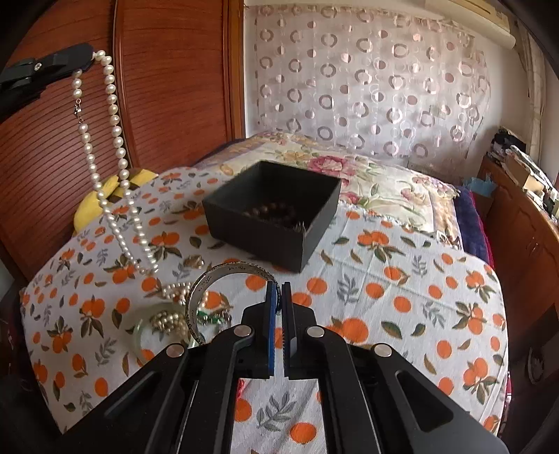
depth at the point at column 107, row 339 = 6 in
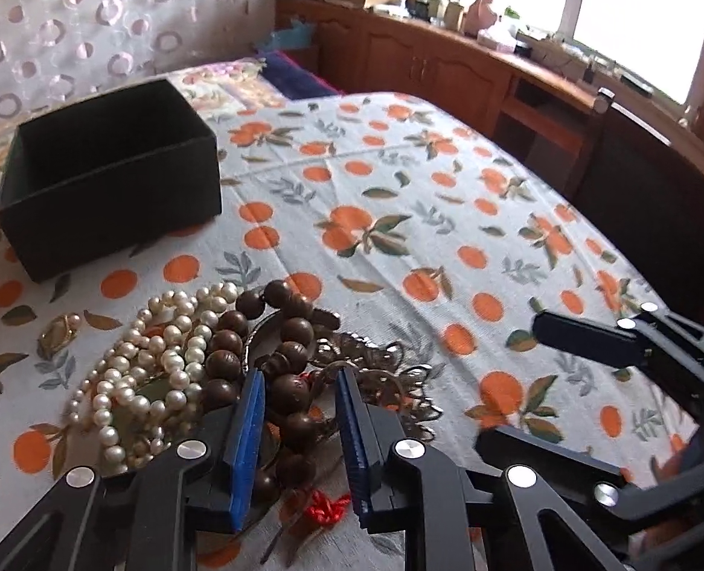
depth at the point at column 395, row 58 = 54 in
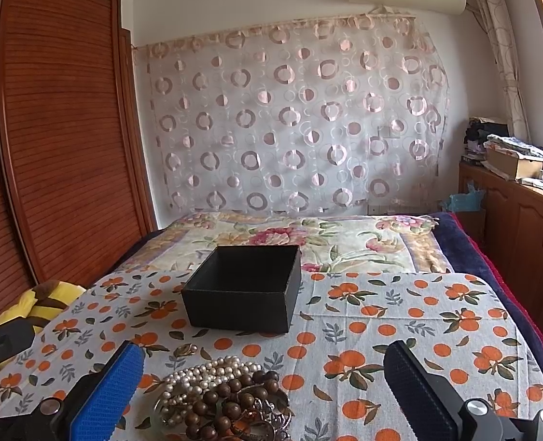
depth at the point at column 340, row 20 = 70 in
